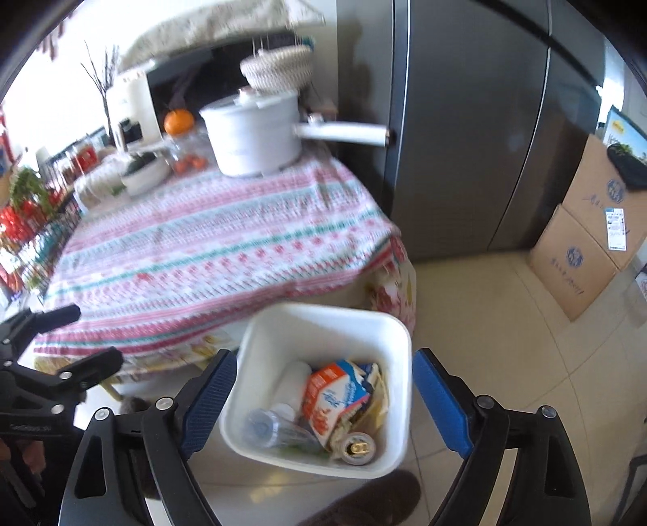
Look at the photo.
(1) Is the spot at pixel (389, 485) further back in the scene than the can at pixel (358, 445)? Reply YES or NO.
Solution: YES.
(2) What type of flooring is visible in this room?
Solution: Light beige tiles
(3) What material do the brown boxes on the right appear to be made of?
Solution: Cardboard
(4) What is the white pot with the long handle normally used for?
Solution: It is normally used for cooking food on a stove.
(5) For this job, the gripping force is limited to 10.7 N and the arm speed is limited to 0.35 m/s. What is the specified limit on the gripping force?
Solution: 10.7 N
